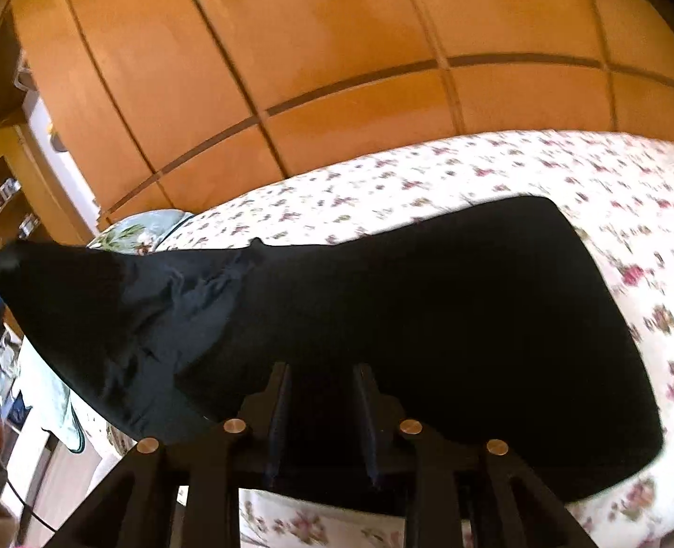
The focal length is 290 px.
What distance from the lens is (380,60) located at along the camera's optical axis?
423 mm

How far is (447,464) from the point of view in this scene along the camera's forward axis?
60 mm

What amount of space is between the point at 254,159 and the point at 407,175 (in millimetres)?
386

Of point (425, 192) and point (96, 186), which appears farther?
point (96, 186)

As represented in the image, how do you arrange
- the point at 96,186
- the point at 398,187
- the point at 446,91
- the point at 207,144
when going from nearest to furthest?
1. the point at 398,187
2. the point at 446,91
3. the point at 207,144
4. the point at 96,186

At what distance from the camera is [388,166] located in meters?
0.443

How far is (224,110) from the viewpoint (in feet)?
1.770

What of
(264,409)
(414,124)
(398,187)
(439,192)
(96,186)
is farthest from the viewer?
(96,186)

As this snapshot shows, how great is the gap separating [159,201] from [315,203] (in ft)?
1.994

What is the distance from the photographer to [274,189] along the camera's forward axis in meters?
0.566

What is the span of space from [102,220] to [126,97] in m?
0.564

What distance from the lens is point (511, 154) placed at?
34.2 cm

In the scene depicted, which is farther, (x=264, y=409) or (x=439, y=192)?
(x=439, y=192)

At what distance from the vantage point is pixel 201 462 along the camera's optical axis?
57 millimetres

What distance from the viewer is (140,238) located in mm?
618

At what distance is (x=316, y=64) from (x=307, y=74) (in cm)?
2.8

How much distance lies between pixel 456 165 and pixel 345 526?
16.39 inches

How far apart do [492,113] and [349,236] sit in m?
0.403

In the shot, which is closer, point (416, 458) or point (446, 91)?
point (416, 458)

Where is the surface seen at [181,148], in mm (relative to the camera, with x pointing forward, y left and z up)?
(620, 392, 330)

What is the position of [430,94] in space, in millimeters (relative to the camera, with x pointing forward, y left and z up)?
(447, -176, 335)

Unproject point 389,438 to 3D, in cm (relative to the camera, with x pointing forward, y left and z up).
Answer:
(7.3, -1.6, -4.7)

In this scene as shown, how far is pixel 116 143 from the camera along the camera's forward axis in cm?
62.1
